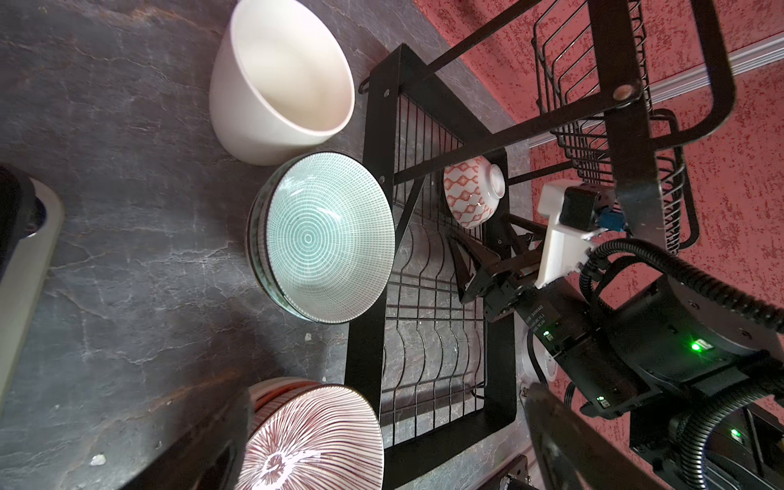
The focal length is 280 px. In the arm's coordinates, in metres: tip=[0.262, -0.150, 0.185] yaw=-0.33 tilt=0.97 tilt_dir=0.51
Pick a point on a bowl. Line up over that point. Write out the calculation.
Bowl: pixel (319, 239)
Spot straight below the gripper: (229, 346)
Gap right in the image ≈ 0.051 m
Gap up in the image ≈ 0.081 m
Image right, in the arm's axes = (cos(yaw), sin(yaw)) = (cos(-0.33), sin(-0.33)) = (0.946, -0.324)
Image up, in the arm's axes = (-sin(yaw), cos(yaw)) = (0.324, 0.946)
Move = gap right × image right + gap up × image up = 0.051 × (0.946, -0.324) + 0.081 × (0.324, 0.946) = (0.074, 0.060) m
Target = tip + move = (0.262, -0.150) + (0.074, 0.060) = (0.336, -0.090) m
Length of the move = √(0.074² + 0.060²) = 0.095 m
Lined up already (within 0.02 m)? 0.095 ≥ 0.02, so no
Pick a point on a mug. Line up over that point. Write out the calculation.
Mug: pixel (281, 85)
Spot straight below the gripper: (229, 346)
Gap right in the image ≈ 0.007 m
Gap up in the image ≈ 0.195 m
Image right, in the arm's axes = (cos(yaw), sin(yaw)) = (cos(-0.33), sin(-0.33)) = (0.946, -0.324)
Image up, in the arm's axes = (-sin(yaw), cos(yaw)) = (0.324, 0.946)
Move = gap right × image right + gap up × image up = 0.007 × (0.946, -0.324) + 0.195 × (0.324, 0.946) = (0.070, 0.182) m
Target = tip + move = (0.262, -0.150) + (0.070, 0.182) = (0.332, 0.032) m
Length of the move = √(0.070² + 0.182²) = 0.195 m
Lined up already (within 0.02 m)? 0.195 ≥ 0.02, so no
